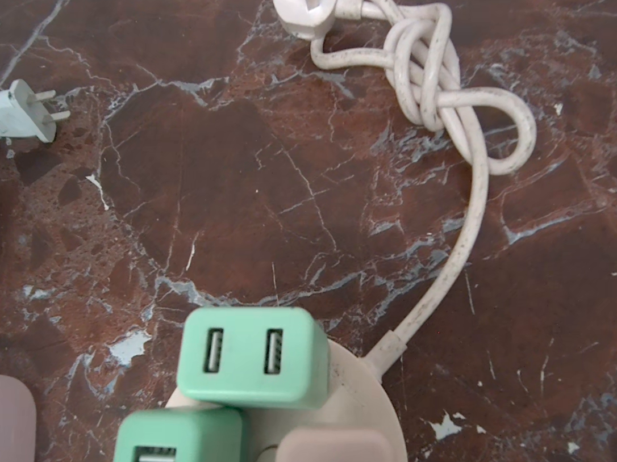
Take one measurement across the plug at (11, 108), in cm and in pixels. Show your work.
Actual size ≈ 3.1 cm
Opposite edges: (10, 137), (14, 80)
Apparent size = sqrt((14 - 10)^2 + (137 - 80)^2) = 57 px
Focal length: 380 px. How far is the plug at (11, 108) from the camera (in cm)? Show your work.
Distance from the camera = focal length * actual size / apparent size = 380 * 3.1 / 57 = 20.7 cm
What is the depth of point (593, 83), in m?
0.207
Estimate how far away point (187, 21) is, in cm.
25.3
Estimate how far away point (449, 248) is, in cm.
19.1
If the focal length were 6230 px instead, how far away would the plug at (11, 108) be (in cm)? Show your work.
Distance from the camera = focal length * actual size / apparent size = 6230 * 3.1 / 57 = 338.8 cm
